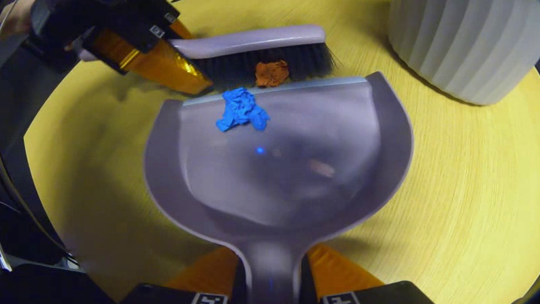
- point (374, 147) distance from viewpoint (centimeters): 16
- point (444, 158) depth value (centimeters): 15
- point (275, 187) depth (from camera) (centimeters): 16
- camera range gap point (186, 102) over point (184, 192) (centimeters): 4
